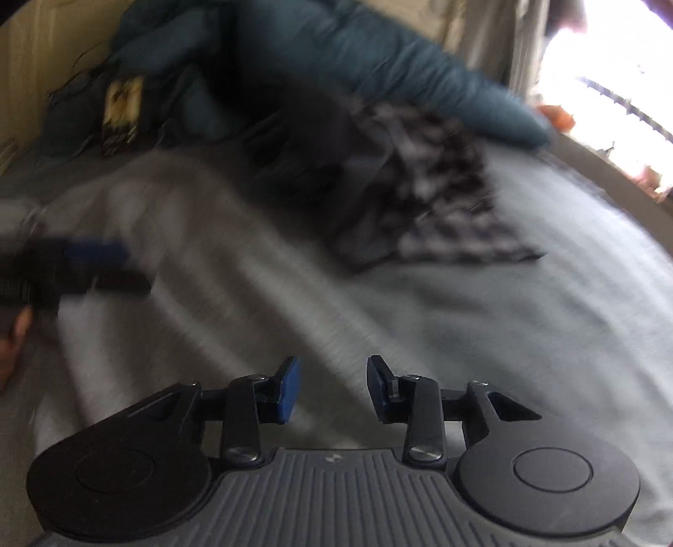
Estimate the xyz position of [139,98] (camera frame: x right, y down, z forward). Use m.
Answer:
(-0.341, -0.331, 0.394)

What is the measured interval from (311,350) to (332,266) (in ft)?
0.330

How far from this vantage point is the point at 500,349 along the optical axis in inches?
9.81

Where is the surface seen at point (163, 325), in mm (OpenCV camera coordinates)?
(-124, 26, 203)

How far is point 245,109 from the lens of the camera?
1.731ft

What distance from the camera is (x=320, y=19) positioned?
476 millimetres

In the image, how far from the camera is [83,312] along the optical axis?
0.193 meters

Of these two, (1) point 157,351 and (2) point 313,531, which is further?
(1) point 157,351

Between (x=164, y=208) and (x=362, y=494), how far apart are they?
35.2 centimetres

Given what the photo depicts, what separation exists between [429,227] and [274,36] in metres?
0.454

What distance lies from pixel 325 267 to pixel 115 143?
456mm

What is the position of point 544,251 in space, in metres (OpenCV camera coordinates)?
(0.309, -0.055, 0.390)

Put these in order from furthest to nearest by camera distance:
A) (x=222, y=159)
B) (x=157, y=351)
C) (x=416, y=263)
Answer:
1. (x=222, y=159)
2. (x=416, y=263)
3. (x=157, y=351)

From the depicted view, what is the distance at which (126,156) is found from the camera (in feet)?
1.306

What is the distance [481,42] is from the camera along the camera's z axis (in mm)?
1298

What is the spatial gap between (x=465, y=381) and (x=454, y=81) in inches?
30.91

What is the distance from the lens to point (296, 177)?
34.2cm

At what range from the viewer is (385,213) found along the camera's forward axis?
0.367m

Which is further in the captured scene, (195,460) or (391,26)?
(391,26)

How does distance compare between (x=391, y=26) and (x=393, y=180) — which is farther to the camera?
(x=391, y=26)

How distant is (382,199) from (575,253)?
35.1 cm

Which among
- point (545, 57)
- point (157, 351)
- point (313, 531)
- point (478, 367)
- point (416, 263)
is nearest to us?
point (313, 531)

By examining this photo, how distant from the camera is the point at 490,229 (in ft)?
1.304
